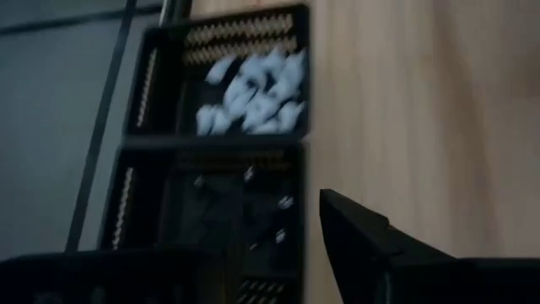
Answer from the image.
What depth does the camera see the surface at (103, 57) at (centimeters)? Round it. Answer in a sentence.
The camera is separated from the surface at (103, 57) by 135 cm.
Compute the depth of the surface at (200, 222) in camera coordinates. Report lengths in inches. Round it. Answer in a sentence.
The camera sees the surface at (200, 222) at a depth of 9 in.
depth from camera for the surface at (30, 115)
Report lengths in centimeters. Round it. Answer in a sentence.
Relative to the camera, the surface at (30, 115) sits at a depth of 139 cm.
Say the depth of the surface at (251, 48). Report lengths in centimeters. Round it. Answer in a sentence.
The surface at (251, 48) has a depth from the camera of 25 cm.
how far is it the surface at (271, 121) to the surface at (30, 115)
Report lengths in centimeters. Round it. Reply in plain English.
Straight-line distance, the surface at (271, 121) to the surface at (30, 115): 171 cm.
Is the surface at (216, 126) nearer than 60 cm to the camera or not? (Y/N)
Y.
